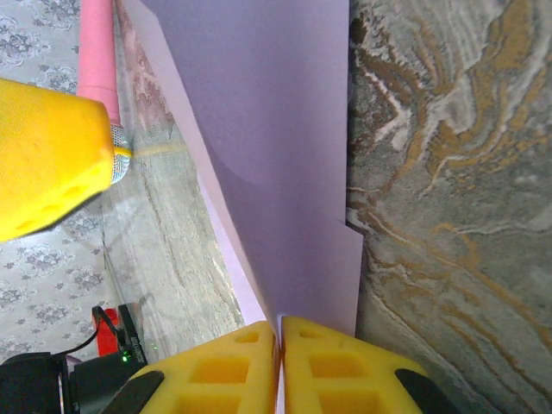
Question: Find the distance between pixel (x=523, y=335) and the camera.
Answer: 5.2 cm

Question: Find the depth of pixel (x=155, y=287).
Answer: 27.5 cm

Question: depth check: pixel (x=192, y=240) vs pixel (x=279, y=134), which is farther
Answer: pixel (x=192, y=240)

